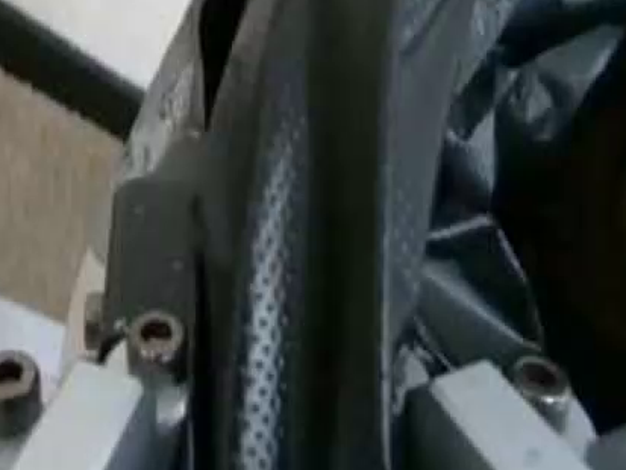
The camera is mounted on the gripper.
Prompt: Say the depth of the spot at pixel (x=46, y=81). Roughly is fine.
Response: 63 centimetres

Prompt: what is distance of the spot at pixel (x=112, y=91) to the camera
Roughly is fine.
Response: 65 centimetres

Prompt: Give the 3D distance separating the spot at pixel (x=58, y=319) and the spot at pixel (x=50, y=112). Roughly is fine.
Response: 15 centimetres

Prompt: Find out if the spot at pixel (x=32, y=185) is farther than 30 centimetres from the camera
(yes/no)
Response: Yes

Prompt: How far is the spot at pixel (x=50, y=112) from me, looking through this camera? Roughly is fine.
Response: 64 centimetres

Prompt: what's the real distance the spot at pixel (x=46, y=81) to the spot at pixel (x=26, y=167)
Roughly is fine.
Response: 7 centimetres

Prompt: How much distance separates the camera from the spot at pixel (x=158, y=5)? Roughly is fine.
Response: 59 centimetres

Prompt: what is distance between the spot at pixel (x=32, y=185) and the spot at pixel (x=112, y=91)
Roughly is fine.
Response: 10 centimetres

